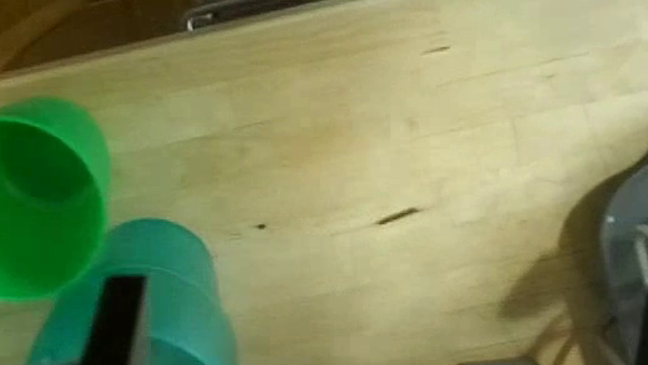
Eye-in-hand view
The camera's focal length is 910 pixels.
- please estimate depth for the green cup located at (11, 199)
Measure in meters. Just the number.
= 0.414
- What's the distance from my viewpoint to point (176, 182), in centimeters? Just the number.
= 43.4
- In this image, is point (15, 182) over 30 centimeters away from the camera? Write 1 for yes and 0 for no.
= 1
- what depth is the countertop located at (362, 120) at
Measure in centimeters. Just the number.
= 43.4
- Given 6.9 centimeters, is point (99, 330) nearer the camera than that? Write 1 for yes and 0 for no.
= 0
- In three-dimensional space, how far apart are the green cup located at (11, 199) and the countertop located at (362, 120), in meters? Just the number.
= 0.168
